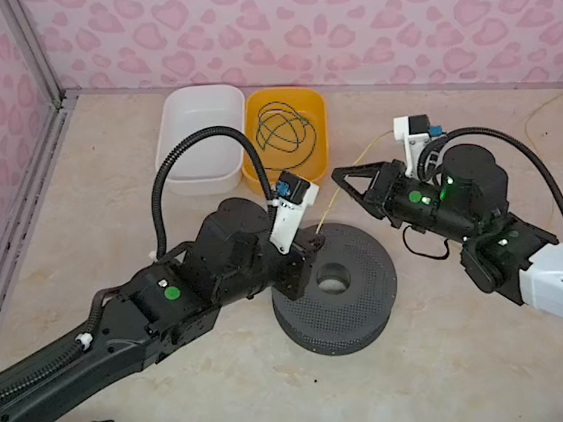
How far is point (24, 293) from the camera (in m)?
0.95
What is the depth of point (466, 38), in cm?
117.4
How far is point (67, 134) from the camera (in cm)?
117.2
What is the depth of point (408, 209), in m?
0.69
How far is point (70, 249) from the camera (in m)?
1.00
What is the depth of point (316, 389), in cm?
83.5
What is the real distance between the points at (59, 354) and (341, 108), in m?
0.83
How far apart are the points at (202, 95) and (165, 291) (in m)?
0.64
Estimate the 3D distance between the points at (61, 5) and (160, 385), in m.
0.73
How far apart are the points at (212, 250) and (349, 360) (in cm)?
41.6
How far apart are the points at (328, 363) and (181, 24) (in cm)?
70.2
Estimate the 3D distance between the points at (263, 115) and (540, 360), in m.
0.66
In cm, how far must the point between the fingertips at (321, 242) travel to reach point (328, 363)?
22.8
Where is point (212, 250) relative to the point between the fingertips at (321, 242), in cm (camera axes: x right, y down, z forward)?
-12.1, -3.0, -19.6
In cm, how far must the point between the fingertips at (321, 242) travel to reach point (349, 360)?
23.3
